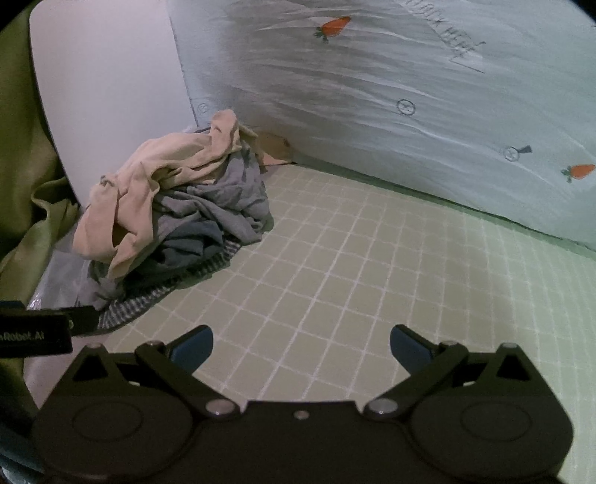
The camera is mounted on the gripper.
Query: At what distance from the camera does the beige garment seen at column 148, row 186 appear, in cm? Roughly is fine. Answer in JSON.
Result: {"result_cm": 34}
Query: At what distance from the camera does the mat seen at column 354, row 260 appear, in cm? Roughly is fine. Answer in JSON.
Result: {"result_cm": 38}
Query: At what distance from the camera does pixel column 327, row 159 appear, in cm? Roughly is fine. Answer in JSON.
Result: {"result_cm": 53}
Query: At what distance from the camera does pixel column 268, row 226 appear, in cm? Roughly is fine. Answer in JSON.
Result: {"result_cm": 44}
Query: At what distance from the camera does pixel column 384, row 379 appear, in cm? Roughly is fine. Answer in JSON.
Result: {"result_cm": 25}
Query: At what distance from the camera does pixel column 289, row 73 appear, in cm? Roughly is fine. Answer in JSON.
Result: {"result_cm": 42}
